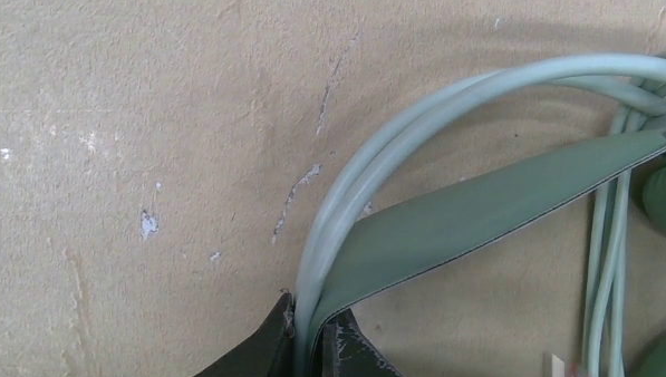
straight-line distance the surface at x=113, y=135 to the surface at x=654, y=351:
0.22 m.
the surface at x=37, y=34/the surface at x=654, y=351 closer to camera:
The surface at x=37, y=34.
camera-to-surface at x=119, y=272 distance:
0.15 m.
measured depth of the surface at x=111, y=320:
0.15 m.
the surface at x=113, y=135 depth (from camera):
0.15 m.
